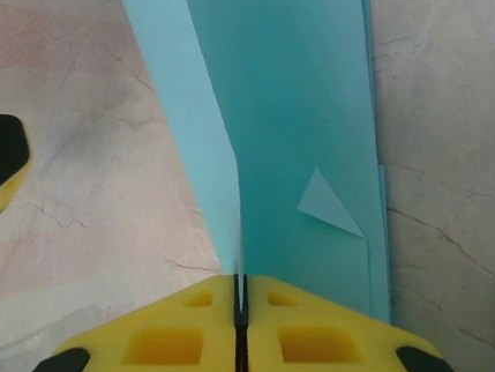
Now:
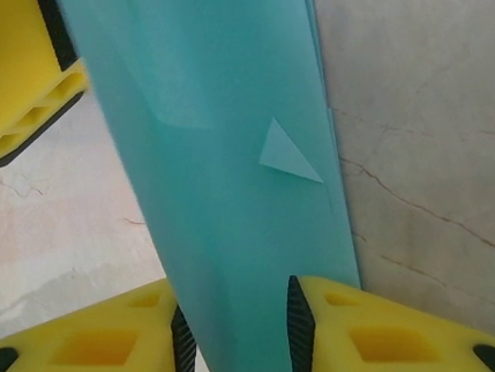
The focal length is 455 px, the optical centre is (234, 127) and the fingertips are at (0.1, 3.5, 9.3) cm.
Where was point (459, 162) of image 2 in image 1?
out of view
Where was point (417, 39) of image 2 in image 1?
out of view
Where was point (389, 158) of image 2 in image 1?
[473, 225]
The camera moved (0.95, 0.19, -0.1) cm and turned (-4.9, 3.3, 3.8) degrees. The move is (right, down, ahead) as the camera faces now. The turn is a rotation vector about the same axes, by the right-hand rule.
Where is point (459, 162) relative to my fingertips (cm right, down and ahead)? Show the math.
Match in image 1: out of view, so can't triangulate
Depth ≈ 7.3 cm
Right of the camera = (x - centre x) * depth / focal length = (459 - 234) * 7.3 / 455 = 3.6 cm
Down from the camera = (y - centre y) * depth / focal length = (162 - 127) * 7.3 / 455 = 0.6 cm
Offset = (right, down, depth) - fingertips = (3.6, 0.6, 7.3) - (0.1, 3.5, 9.3) = (3.5, -2.9, -2.0) cm
Between the fingers? no
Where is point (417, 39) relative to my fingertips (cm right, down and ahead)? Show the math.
Match in image 1: out of view, so can't triangulate
Depth ≈ 7.6 cm
Right of the camera = (x - centre x) * depth / focal length = (417 - 234) * 7.6 / 455 = 3.1 cm
Down from the camera = (y - centre y) * depth / focal length = (39 - 127) * 7.6 / 455 = -1.5 cm
Offset = (right, down, depth) - fingertips = (3.1, -1.5, 7.6) - (0.1, 3.5, 9.3) = (3.0, -5.0, -1.7) cm
Between the fingers? no
